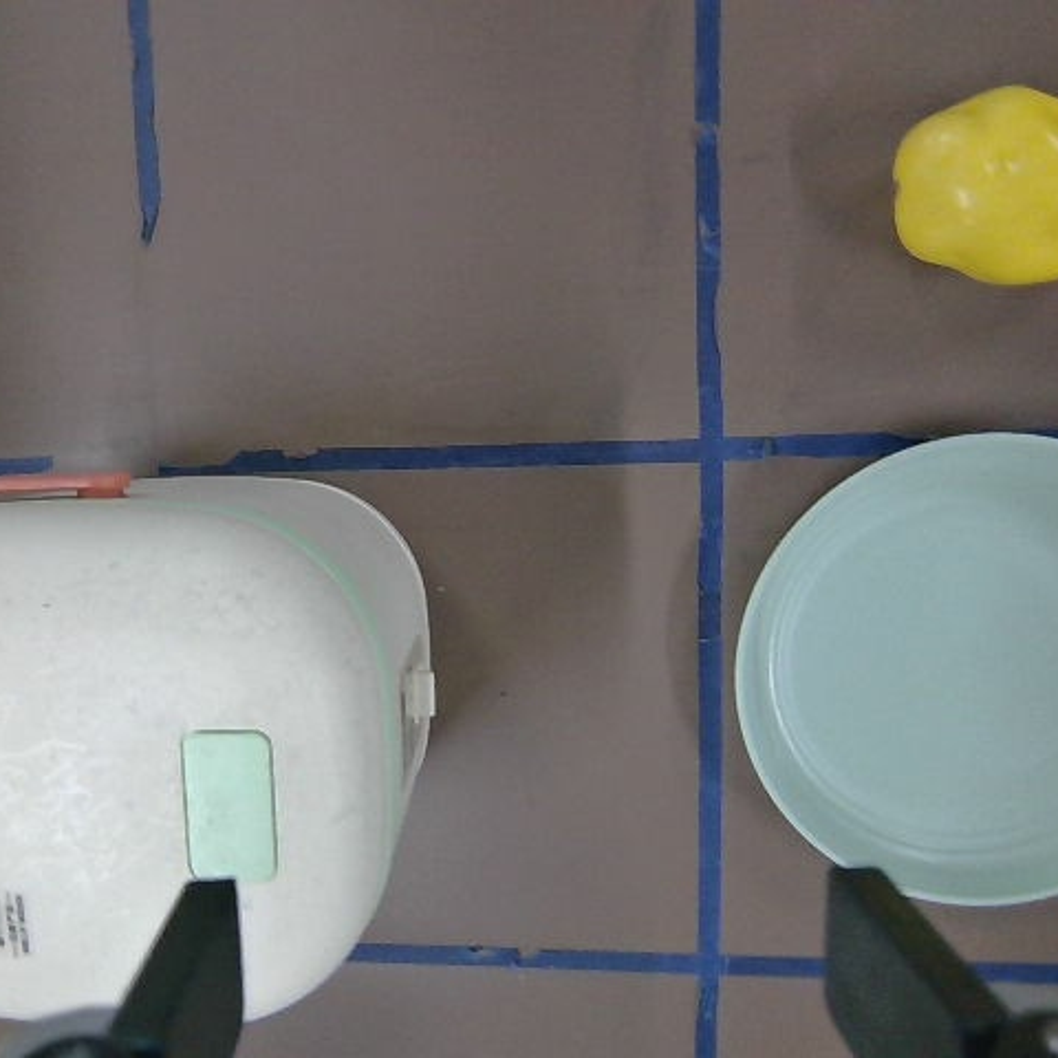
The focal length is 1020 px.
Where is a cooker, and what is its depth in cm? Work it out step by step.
Pixel: (73, 728)
Opposite edges: (108, 474), (108, 1006)
Size in pixels = 1006 - 474 = 532 px
Real size ≈ 16.3 cm
Distance = focal length · real size / size in pixels = 1020 · 16.3 / 532 = 31.3 cm
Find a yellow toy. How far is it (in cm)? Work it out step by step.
Pixel: (1021, 181)
Opposite edges: (1022, 87), (1022, 285)
Size in pixels = 285 - 87 = 198 px
Real size ≈ 7.2 cm
Distance = focal length · real size / size in pixels = 1020 · 7.2 / 198 = 37.1 cm
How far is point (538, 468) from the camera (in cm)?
45.2
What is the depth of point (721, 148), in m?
0.425
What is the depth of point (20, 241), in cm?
46.5
